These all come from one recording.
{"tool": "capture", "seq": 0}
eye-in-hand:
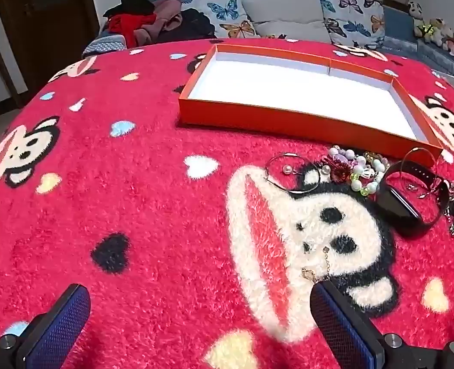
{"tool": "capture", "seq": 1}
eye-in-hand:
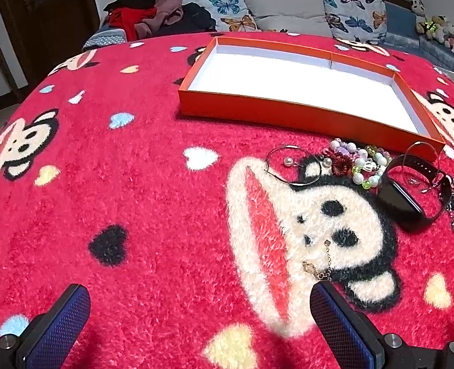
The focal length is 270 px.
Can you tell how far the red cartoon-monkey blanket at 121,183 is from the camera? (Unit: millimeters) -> 214 mm
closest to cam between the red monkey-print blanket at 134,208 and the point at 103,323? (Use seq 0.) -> the point at 103,323
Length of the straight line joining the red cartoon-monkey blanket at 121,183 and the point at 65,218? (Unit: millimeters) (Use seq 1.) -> 58 mm
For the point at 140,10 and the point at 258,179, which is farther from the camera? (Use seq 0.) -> the point at 140,10
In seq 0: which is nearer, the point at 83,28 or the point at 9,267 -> the point at 9,267
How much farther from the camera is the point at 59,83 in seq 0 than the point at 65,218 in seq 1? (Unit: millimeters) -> 231 mm
